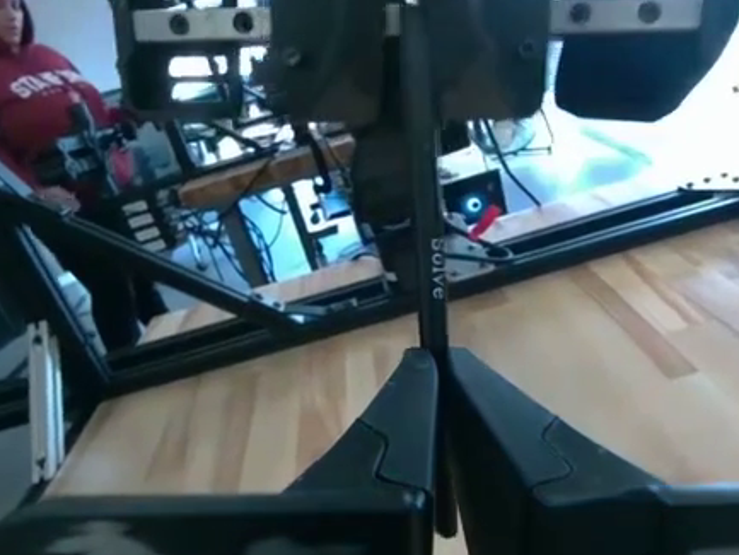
What's the z-distance of the thin dark makeup brush at (429, 236) from the camera? Answer in a sentence.
The camera is 4.1 in from the thin dark makeup brush at (429, 236).

How far from the camera would you say the surface at (398, 258) is? Answer in a sentence.
The depth is 22.3 in.

Please tell me the depth of the surface at (664, 149) as seen from the camera. Answer in a sentence.
The surface at (664, 149) sits about 119.5 in away.

Estimate depth: the surface at (558, 427). Tell me briefly.
Maybe 2.8 in.

How much distance separates the camera from the surface at (724, 347)? Answer in a sentence.
It's about 15.7 in away.

